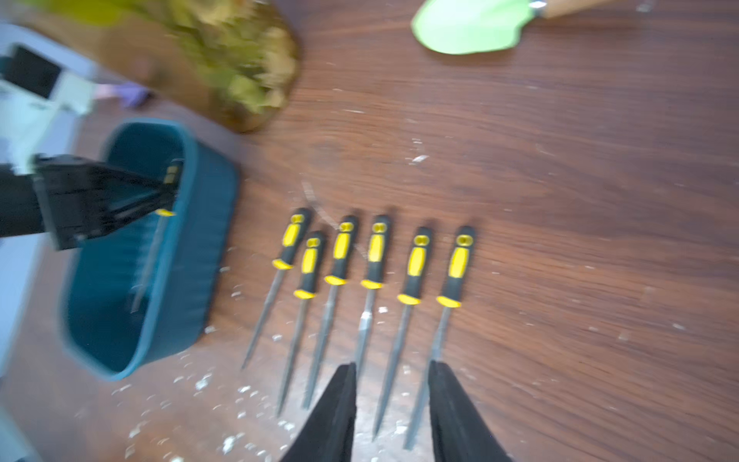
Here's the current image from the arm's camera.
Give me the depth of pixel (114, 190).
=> 25.9 cm
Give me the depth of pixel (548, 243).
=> 19.9 cm
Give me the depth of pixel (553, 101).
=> 21.4 cm
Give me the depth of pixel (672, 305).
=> 16.9 cm
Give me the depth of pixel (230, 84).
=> 27.8 cm
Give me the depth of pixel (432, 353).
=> 21.2 cm
